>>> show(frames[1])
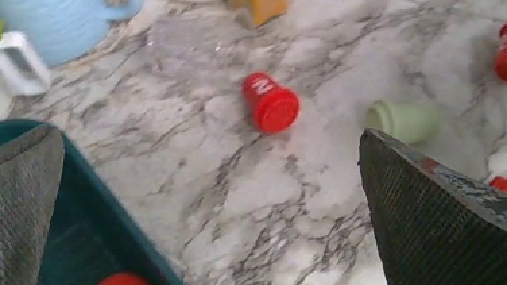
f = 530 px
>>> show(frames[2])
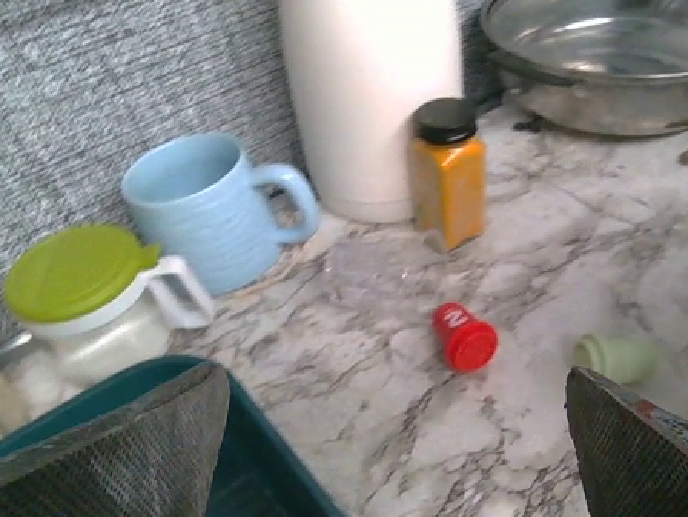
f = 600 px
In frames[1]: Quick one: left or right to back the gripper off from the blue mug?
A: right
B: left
A

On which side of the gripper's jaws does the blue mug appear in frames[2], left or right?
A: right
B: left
B

